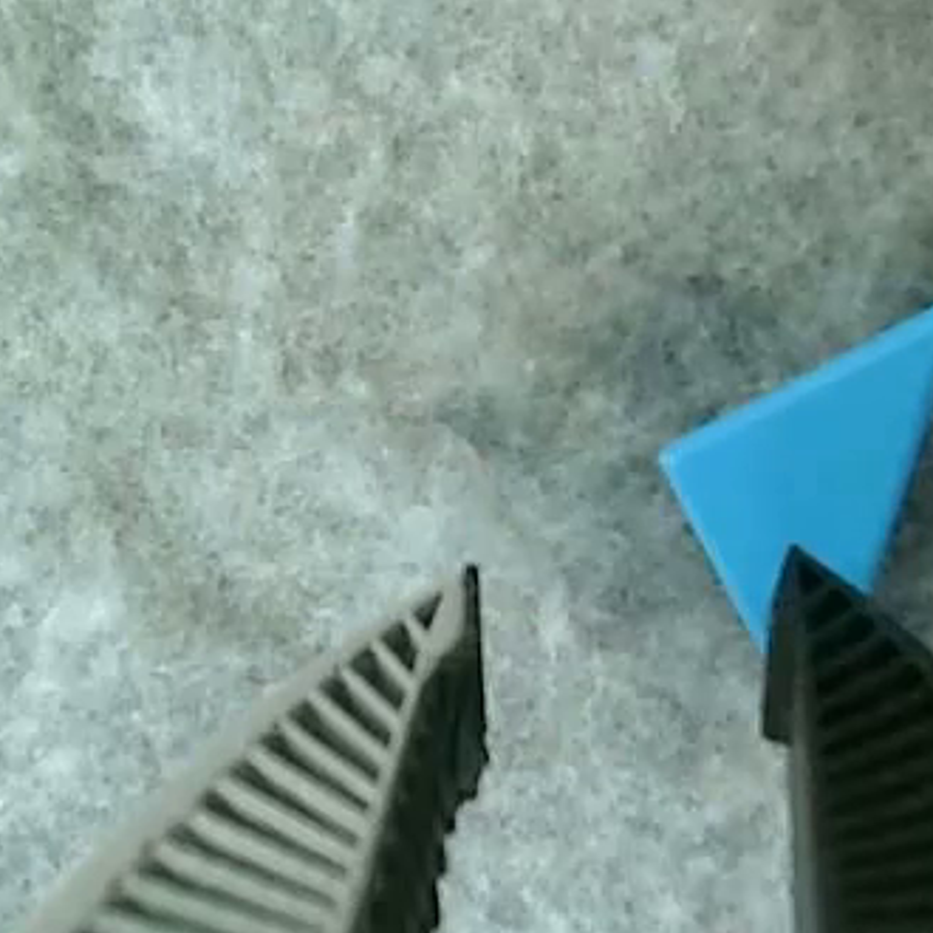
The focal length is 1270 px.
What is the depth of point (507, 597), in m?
0.147
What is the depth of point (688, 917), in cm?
14.8
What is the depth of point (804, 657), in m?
0.113
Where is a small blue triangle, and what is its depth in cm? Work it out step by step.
Pixel: (812, 465)
Opposite edges: (808, 374), (890, 532)
Size in pixels = sqrt((890 - 808)**2 + (532 - 374)**2) = 178 px
True size ~ 1.8 cm
Depth = focal length * true size / size in pixels = 1270 * 1.8 / 178 = 12.8 cm
